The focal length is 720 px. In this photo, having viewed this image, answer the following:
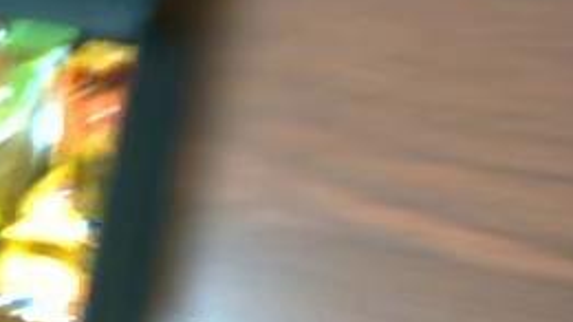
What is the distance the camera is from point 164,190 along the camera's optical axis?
0.381 metres

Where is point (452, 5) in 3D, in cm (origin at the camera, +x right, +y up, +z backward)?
(8.0, 7.7, -36.8)

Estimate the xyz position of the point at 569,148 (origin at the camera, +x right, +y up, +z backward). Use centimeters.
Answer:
(13.0, 0.7, -36.0)

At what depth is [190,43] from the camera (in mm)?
385

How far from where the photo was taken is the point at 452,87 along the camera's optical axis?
1.204 feet

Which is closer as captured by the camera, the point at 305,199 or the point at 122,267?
the point at 122,267

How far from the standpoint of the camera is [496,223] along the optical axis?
0.363 m

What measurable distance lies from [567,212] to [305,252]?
0.123 meters

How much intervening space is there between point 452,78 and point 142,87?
0.502 feet

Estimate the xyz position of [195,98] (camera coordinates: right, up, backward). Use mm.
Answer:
(-50, 34, -384)

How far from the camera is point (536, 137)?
1.187 feet

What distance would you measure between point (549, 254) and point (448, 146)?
67 mm

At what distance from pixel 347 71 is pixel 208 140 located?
80 mm

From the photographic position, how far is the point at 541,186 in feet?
1.185

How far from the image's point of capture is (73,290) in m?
0.358

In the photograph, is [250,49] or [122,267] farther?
[250,49]

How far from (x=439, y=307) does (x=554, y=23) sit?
14.7cm

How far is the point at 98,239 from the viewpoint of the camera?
0.307 metres

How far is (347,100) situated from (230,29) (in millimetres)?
72

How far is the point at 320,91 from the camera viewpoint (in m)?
0.375

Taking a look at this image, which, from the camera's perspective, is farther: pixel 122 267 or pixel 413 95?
pixel 413 95
